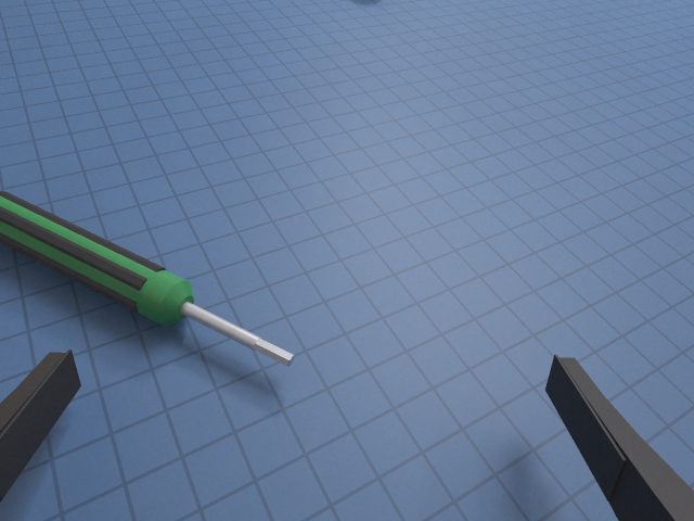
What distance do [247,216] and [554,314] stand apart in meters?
0.103

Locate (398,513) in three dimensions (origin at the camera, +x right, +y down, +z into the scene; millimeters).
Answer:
(11, 56, 107)

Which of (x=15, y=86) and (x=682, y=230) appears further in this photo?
(x=15, y=86)

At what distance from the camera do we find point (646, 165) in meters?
0.211

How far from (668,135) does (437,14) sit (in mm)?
151

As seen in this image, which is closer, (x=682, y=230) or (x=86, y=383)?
(x=86, y=383)

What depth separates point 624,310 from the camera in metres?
0.154

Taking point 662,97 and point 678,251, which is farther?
point 662,97

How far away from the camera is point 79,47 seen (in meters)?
0.230

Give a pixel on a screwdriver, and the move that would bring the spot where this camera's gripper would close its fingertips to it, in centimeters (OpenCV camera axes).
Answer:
(113, 271), offset (-5.4, -2.3, 1.4)

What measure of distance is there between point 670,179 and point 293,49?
185 mm

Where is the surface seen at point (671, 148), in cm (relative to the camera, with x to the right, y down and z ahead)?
(14.8, -5.1, 22.2)

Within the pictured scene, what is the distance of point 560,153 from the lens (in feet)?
0.690

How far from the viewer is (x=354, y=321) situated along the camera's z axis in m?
0.141

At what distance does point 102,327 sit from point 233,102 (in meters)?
0.119

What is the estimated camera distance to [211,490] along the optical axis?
0.350 ft

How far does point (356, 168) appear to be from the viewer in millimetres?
189

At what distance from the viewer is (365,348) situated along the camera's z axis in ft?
0.442
